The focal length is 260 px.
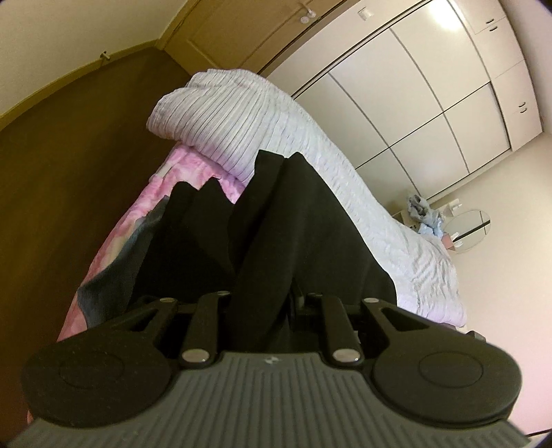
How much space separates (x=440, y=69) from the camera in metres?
1.467

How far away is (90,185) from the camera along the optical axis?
2.852 ft

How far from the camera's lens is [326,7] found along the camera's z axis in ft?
4.163

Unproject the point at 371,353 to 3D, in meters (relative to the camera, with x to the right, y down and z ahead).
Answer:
(0.034, 0.044, 0.073)

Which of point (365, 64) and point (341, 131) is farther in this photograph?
point (341, 131)

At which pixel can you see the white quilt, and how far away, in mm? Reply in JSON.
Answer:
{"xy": [242, 114], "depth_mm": 650}

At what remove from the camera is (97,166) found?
0.923 meters

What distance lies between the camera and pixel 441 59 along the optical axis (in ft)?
4.610

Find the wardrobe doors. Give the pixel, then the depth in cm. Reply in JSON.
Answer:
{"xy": [431, 79], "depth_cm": 154.7}

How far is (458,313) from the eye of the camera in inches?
46.53

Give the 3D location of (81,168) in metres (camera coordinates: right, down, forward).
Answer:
(-0.785, -0.216, 0.858)

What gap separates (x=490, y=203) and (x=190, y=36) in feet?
9.817

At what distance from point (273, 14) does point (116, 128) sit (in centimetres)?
126.6

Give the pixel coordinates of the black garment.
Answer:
[297,220]

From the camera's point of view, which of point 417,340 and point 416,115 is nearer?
point 417,340

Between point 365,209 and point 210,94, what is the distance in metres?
0.738

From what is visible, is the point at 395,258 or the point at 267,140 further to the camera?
the point at 395,258

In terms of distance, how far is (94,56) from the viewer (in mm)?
961

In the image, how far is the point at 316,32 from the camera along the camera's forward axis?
4.855 feet

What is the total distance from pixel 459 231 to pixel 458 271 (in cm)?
39.6
